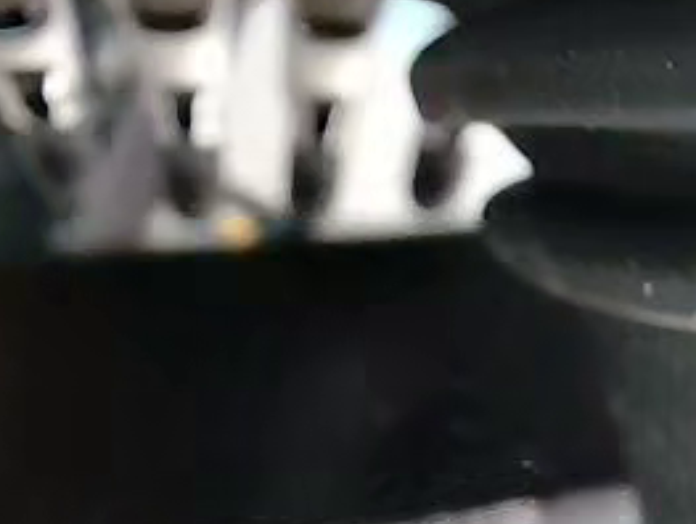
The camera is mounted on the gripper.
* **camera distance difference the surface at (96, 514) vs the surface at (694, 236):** 51 mm.
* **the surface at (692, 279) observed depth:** 68 mm.
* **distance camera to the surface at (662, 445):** 85 mm.
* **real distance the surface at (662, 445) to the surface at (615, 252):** 24 mm.
